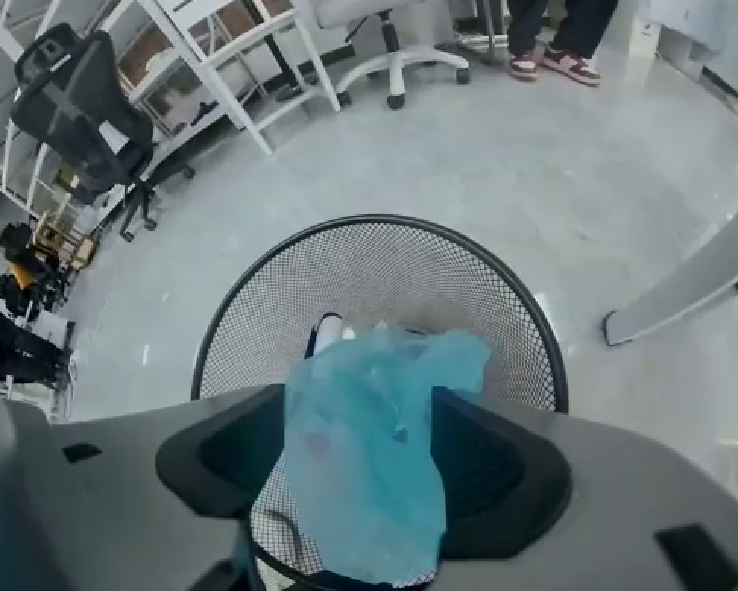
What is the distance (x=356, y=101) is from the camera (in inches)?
30.65

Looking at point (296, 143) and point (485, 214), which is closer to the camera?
point (485, 214)

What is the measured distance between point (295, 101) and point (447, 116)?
0.677m

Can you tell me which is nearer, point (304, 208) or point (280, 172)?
point (304, 208)

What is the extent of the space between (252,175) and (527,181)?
2.948ft

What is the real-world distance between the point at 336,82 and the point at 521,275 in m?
1.341

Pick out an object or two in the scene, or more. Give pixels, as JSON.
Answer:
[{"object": "white table leg", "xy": [729, 268]}, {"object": "black office chair", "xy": [91, 117]}, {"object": "crumpled teal plastic bag", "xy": [371, 450]}]

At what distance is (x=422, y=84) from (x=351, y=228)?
0.986 m

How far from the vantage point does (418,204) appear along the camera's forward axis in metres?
0.486

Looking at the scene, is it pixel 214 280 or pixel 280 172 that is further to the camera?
pixel 280 172

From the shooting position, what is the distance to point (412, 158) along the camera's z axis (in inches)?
21.53

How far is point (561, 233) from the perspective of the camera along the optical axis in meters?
0.373

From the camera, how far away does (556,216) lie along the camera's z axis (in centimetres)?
38.6

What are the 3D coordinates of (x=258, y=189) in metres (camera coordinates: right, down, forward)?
(-0.382, -0.370, 0.701)

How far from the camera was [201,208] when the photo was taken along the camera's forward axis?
800mm

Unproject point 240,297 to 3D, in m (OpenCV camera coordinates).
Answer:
(-0.104, 0.002, 0.171)

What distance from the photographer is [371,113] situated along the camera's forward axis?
70.0 centimetres

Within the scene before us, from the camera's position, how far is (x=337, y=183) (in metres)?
0.589
